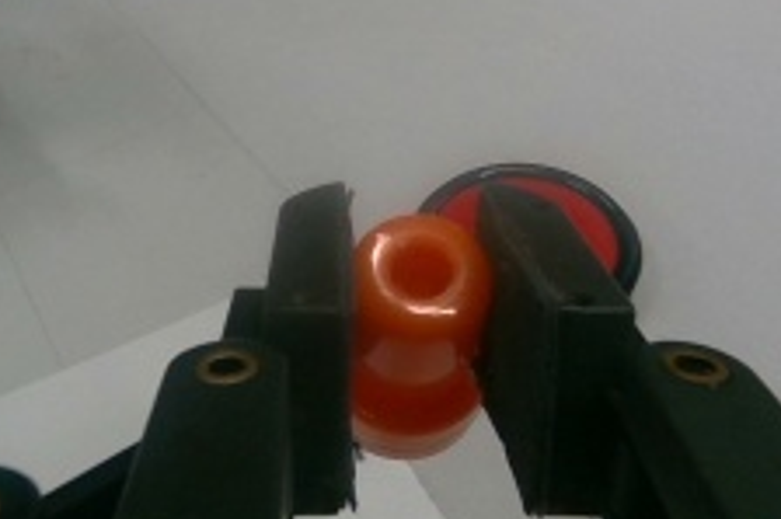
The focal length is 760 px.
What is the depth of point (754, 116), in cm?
28.5
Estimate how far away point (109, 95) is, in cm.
32.7
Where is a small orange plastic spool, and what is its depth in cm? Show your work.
Location: (423, 273)
Endpoints: (418, 458), (425, 218)
Apparent size = √((425 − 418)² + (458 − 218)²) = 240 px
Actual size ≈ 3.0 cm
Distance = focal length × actual size ÷ apparent size = 760 × 3.0 ÷ 240 = 9.5 cm
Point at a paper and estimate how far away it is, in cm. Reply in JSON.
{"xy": [54, 426], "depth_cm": 21.0}
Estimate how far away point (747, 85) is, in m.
0.299
